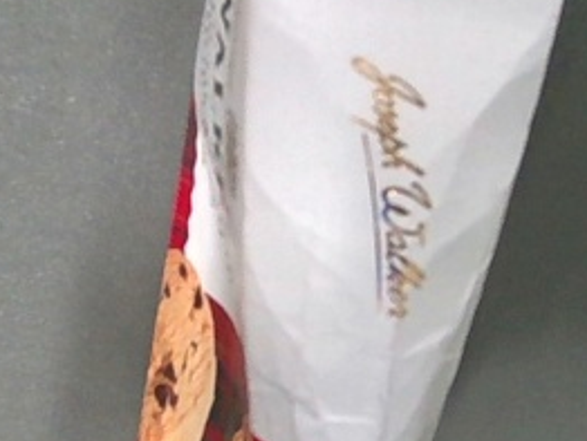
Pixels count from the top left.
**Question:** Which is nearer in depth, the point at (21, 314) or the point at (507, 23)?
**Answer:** The point at (507, 23)

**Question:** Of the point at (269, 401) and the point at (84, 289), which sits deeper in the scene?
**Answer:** The point at (84, 289)

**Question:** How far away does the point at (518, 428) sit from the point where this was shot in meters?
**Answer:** 0.206 meters

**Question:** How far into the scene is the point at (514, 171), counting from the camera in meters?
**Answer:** 0.112 meters

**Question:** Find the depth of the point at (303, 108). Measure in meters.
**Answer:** 0.108 meters

